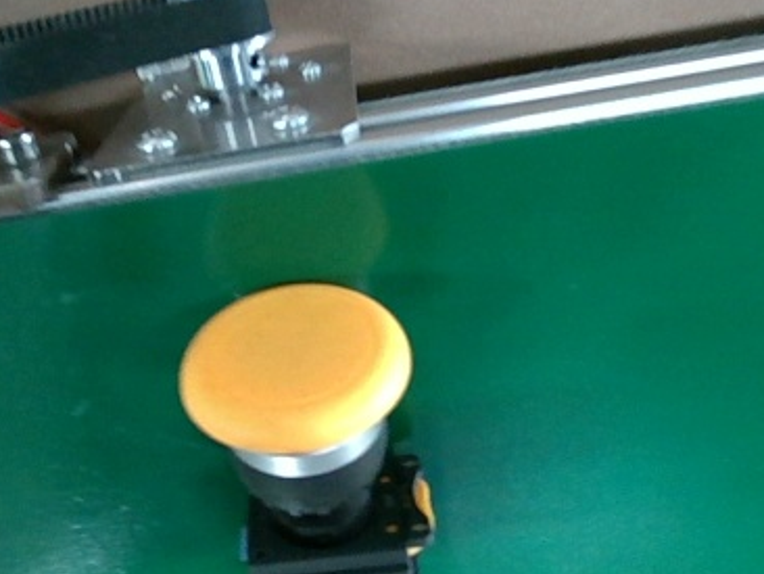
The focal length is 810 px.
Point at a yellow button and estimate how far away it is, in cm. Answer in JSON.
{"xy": [299, 366], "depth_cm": 14.1}
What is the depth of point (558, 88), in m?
0.143
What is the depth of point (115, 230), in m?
0.145
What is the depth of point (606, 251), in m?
0.147
